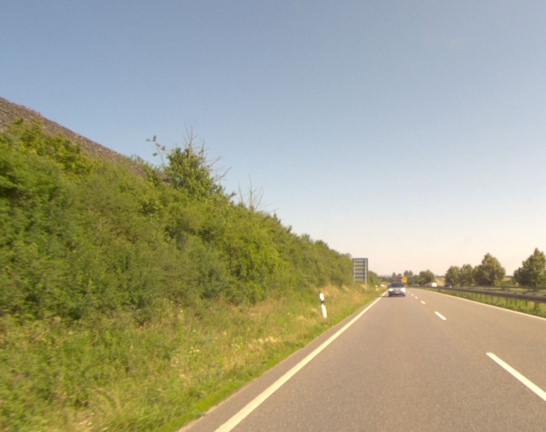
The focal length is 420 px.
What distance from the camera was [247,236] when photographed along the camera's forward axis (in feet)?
64.3

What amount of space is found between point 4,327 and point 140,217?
641 cm

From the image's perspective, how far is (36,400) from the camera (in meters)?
6.68

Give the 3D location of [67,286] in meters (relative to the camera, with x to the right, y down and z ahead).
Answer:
(-3.80, 1.48, 9.62)

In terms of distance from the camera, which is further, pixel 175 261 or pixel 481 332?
pixel 175 261

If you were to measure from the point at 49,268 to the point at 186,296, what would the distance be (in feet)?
16.1

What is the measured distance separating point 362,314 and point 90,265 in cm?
1326

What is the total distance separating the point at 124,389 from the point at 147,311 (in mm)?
3752

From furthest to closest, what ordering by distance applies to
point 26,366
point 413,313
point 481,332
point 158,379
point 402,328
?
point 413,313 → point 402,328 → point 481,332 → point 158,379 → point 26,366

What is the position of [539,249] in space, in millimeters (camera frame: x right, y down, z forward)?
(41419, 4534, 58185)

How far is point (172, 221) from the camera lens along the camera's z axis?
15.9 metres

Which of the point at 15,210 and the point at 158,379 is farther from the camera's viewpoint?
the point at 15,210

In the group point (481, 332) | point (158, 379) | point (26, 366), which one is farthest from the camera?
point (481, 332)

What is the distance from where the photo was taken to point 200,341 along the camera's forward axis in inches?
483

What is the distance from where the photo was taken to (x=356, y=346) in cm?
1035

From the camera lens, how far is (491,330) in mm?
11413

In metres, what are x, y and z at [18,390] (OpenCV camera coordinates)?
(-3.58, 2.63, 7.20)

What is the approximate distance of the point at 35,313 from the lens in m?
8.95

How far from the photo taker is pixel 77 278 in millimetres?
10287

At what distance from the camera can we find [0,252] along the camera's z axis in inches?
350

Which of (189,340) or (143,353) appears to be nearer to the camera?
(143,353)

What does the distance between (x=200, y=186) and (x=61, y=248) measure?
11.8m

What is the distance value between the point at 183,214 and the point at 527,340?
1178cm
